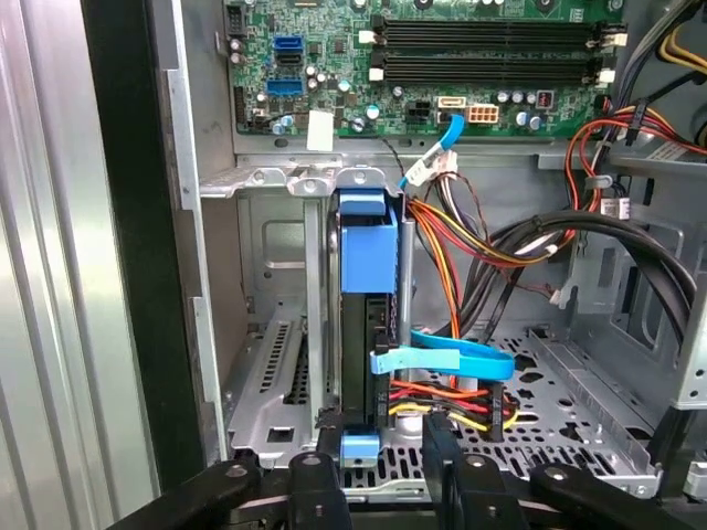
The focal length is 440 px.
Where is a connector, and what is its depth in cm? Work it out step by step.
Location: (479, 113)
Edges: (466, 114), (498, 114)
Apparent span = 498 − 466 = 32 px
Physical span ≈ 2.0 cm
Distance from the camera = focal length × physical span ÷ apparent span = 440 × 2.0 ÷ 32 = 27.5 cm
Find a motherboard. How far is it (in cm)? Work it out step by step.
Location: (524, 66)
Edges: (231, 68), (612, 68)
Apparent span = 612 − 231 = 381 px
Physical span ≈ 23.6 cm
Distance from the camera = focal length × physical span ÷ apparent span = 440 × 23.6 ÷ 381 = 27.3 cm
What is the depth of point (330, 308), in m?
0.18
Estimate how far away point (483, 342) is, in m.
0.32
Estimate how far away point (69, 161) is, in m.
0.31
